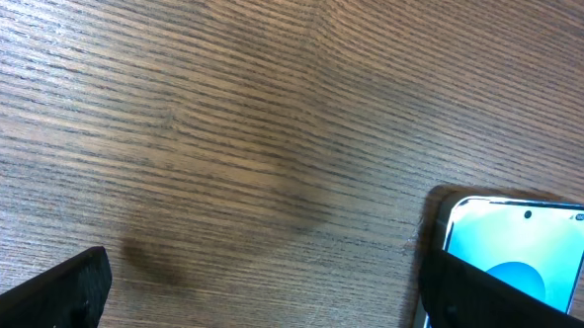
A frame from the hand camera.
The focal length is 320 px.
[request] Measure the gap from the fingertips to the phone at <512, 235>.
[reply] Distance is 10.5 centimetres.
